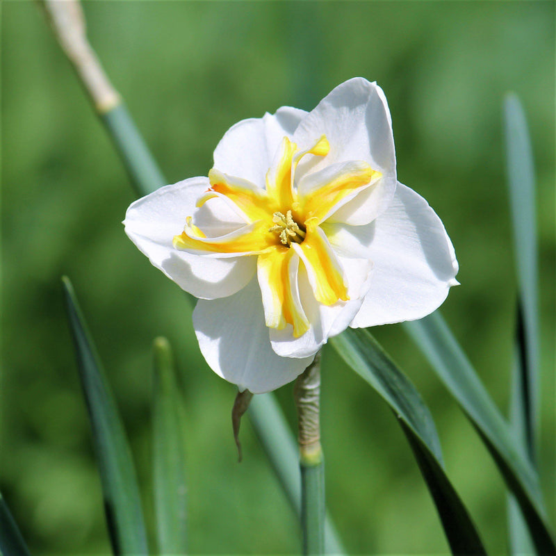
Operator: Distance from the overlapping petal located at [354, 142] to the narcissus bloom located at [297, 236]?
Robot: approx. 2.7 cm
Operator: I'd like the distance from the camera to the overlapping petal located at [354, 142].
Robot: approx. 22.9 cm
Operator: What's the distance to the narcissus bloom from the camera position?
Robot: approx. 23.0 cm
Operator: I'd like to know the width of the overlapping petal located at [354, 142].
Robot: approx. 2.3 cm
